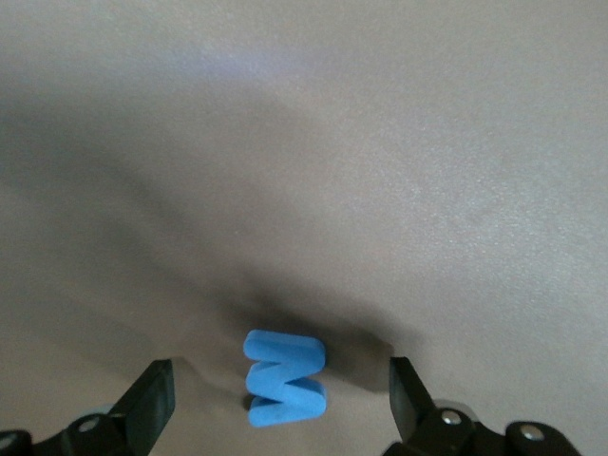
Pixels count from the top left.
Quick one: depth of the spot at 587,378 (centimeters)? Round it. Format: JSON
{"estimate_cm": 15}
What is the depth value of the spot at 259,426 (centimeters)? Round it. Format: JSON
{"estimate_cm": 15}
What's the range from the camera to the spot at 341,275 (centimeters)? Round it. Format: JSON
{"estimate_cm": 14}
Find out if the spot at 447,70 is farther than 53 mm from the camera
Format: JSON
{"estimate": true}
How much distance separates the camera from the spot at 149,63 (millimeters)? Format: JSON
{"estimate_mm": 132}
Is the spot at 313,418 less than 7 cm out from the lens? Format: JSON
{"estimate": false}
